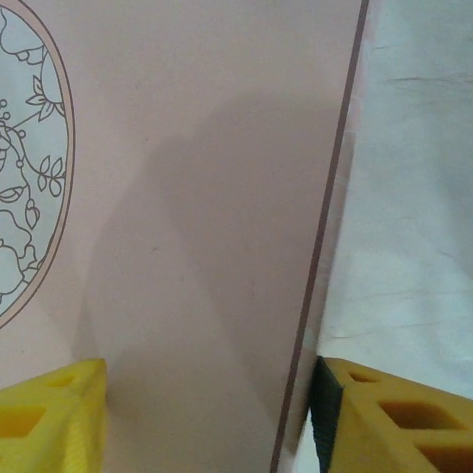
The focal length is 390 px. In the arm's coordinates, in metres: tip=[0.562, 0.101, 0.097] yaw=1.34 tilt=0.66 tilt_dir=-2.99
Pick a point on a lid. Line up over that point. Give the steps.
Lid: at (191, 193)
Spot straight below the gripper: (211, 382)
Gap right in the image ~ -0.003 m
Gap up in the image ~ 0.045 m
Image right, in the arm's axes = (cos(yaw), sin(yaw)) = (cos(1.34), sin(1.34)) = (0.229, 0.973)
Image up, in the arm's axes = (-sin(yaw), cos(yaw)) = (-0.973, 0.229)
Move = gap right * image right + gap up * image up = -0.003 * (0.229, 0.973) + 0.045 * (-0.973, 0.229) = (-0.044, 0.007) m
Goal = tip + move = (0.562, 0.101) + (-0.044, 0.007) = (0.518, 0.108) m
Distance to move = sqrt((-0.044)**2 + 0.007**2) = 0.045 m
Lined up before moving (within 0.02 m)? 0.045 >= 0.02, so no
